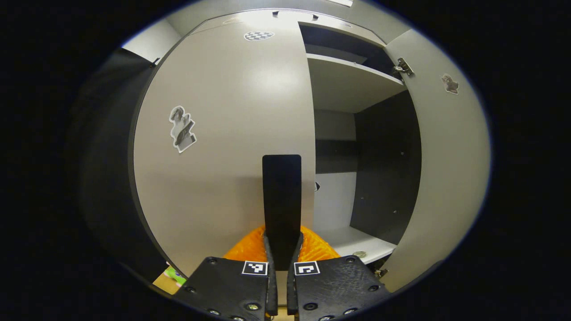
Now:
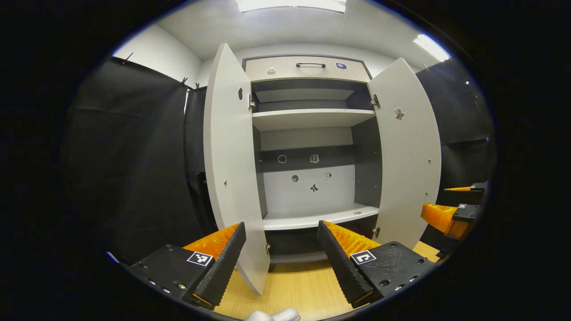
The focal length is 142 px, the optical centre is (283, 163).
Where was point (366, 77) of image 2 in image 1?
[381, 42]
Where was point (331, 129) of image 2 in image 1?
[324, 113]
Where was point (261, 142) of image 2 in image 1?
hidden
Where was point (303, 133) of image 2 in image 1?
hidden
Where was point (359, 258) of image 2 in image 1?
on the gripper
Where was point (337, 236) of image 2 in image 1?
on the gripper
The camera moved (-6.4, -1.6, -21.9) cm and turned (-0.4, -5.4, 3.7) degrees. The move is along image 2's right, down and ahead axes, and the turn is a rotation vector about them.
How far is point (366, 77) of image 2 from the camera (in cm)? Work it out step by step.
Same point in image 1: (381, 42)
Lens distortion: too large to triangulate
Depth by eye ≈ 34.5 cm
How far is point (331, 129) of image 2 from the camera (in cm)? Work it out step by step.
Same point in image 1: (324, 113)
Lens distortion: too large to triangulate
Depth by eye ≈ 63.8 cm
